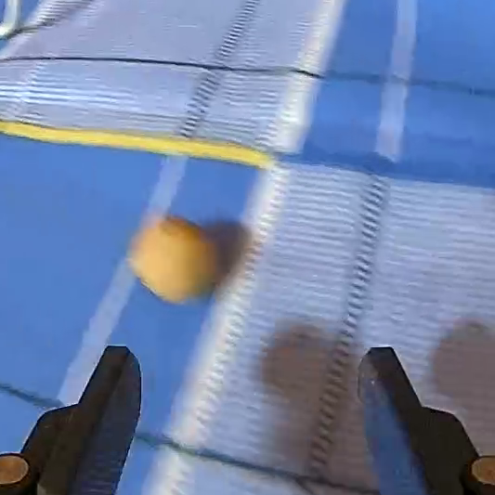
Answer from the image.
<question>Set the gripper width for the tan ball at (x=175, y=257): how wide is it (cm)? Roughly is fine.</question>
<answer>3 cm</answer>
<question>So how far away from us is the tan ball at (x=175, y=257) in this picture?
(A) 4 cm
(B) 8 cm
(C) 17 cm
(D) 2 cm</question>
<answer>(C)</answer>
